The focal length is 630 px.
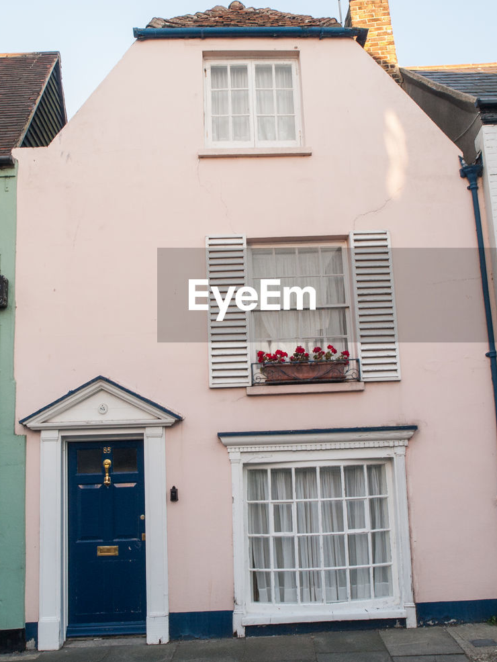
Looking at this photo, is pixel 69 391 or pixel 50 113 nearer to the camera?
pixel 69 391

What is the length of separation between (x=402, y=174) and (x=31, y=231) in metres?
4.96

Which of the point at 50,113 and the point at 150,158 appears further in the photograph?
the point at 50,113

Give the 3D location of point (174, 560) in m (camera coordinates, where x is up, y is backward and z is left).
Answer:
(-2.70, -7.66, 0.88)

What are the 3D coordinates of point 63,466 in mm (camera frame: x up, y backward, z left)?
(-1642, -7850, 2255)

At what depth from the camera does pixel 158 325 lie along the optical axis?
8035mm

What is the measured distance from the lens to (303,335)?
825 cm

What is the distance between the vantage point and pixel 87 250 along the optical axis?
816 cm

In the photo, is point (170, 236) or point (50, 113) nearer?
point (170, 236)

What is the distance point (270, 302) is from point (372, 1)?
624 centimetres

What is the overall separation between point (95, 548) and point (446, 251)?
5758 mm

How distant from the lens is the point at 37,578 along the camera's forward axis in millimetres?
7603

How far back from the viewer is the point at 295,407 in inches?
311

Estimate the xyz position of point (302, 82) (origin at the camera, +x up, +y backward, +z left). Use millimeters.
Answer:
(3454, -8606, -750)

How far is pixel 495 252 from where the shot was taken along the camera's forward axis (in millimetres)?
8046

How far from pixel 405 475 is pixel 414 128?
4.58 meters

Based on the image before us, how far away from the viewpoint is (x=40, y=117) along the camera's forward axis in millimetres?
10204

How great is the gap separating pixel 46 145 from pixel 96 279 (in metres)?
3.82

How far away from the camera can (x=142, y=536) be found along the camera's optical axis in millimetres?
7779

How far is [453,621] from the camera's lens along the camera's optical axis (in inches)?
300

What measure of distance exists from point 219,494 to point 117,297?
108 inches
